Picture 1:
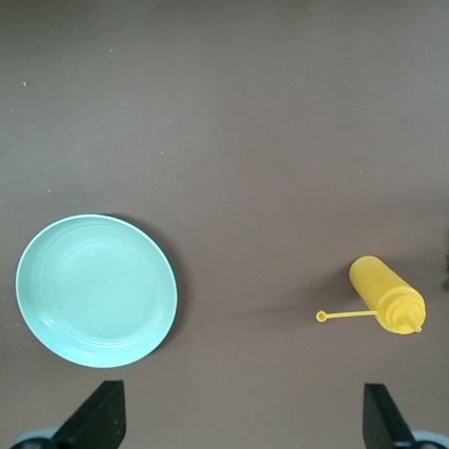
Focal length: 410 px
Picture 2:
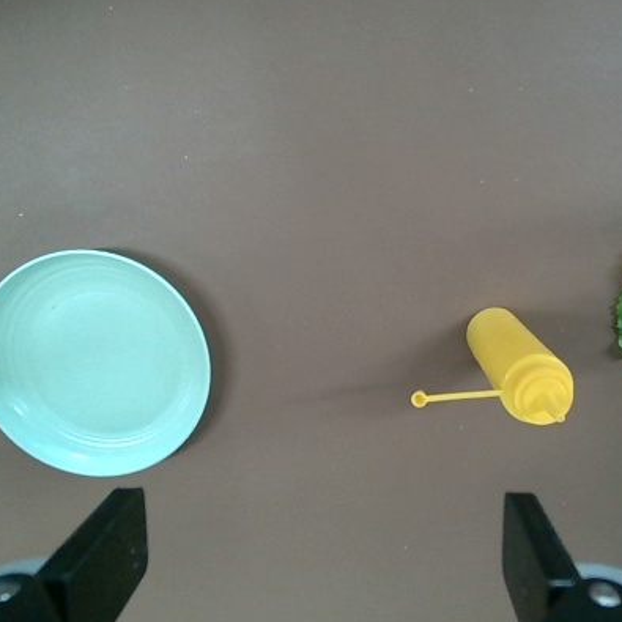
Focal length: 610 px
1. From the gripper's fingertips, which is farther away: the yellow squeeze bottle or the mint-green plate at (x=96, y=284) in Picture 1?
mint-green plate
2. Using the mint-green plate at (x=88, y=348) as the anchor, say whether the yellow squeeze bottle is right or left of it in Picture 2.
right
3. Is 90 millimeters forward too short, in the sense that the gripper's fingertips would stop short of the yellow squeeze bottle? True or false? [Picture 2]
true
